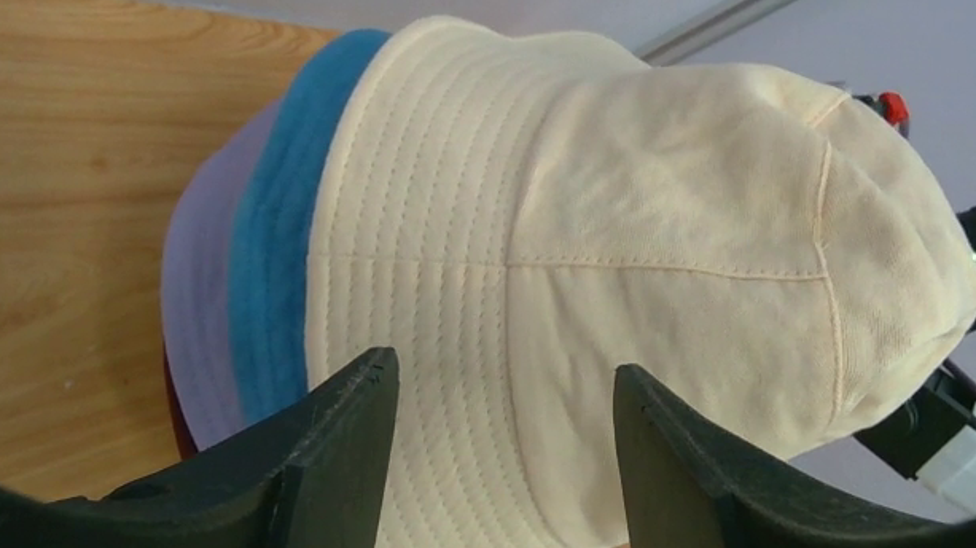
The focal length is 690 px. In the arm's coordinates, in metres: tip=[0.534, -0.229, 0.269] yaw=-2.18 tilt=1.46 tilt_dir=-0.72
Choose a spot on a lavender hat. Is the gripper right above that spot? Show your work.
Lavender hat: at (199, 293)
Going straight down, the gripper lands at: (96, 521)
Offset right in the image ≈ -0.027 m, after correcting for the viewing angle (in raw pixels, the point is right of the landing spot)
Offset up in the image ≈ 0.053 m
Image right, in the arm's axes = (cos(yaw), sin(yaw)) = (cos(-2.18), sin(-2.18)) = (-0.572, -0.820)
Image up, in the arm's axes = (-sin(yaw), cos(yaw)) = (0.820, -0.572)
Move = offset right × image right + offset up × image up = -0.027 × (-0.572, -0.820) + 0.053 × (0.820, -0.572) = (0.059, -0.008) m
Target = tip + move = (0.534, -0.229) + (0.059, -0.008) = (0.593, -0.237) m
Length of the move = √(0.059² + (-0.008)²) = 0.060 m
Lined up (within 0.02 m)? 0.060 ≥ 0.02, so no
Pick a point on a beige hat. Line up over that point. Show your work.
Beige hat: at (616, 246)
Going straight down, the gripper lands at: (96, 521)
Offset right in the image ≈ 0.033 m
Offset up in the image ≈ 0.045 m
Image right, in the arm's axes = (cos(yaw), sin(yaw)) = (cos(-2.18), sin(-2.18)) = (-0.572, -0.820)
Image up, in the arm's axes = (-sin(yaw), cos(yaw)) = (0.820, -0.572)
Move = offset right × image right + offset up × image up = 0.033 × (-0.572, -0.820) + 0.045 × (0.820, -0.572) = (0.018, -0.053) m
Target = tip + move = (0.534, -0.229) + (0.018, -0.053) = (0.552, -0.282) m
Length of the move = √(0.018² + (-0.053)²) = 0.056 m
Lined up already (within 0.02 m)? 0.056 ≥ 0.02, so no
